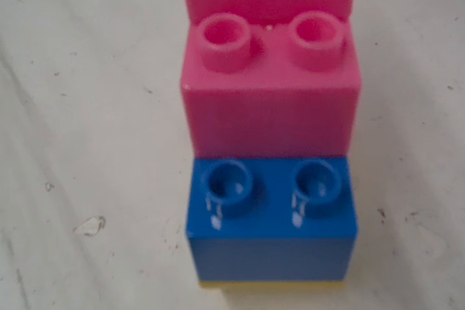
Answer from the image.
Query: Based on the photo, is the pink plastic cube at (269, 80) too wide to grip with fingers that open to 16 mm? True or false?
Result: True
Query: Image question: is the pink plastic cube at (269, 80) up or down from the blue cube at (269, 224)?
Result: up
